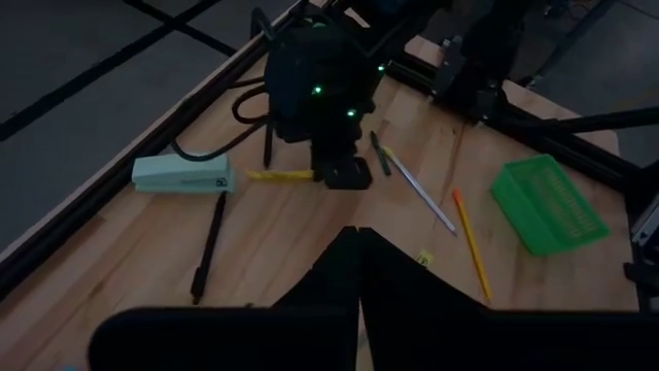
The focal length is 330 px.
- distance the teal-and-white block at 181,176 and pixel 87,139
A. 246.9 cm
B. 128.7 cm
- B
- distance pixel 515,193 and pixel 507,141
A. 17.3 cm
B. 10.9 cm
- A
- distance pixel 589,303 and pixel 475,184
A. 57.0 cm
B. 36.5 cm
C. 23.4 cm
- C
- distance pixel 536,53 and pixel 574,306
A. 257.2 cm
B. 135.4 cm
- A
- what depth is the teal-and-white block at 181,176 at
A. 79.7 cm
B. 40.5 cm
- B
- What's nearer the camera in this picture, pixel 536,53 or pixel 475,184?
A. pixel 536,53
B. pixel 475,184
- B
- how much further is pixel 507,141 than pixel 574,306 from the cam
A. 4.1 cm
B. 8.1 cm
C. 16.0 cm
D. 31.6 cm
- C
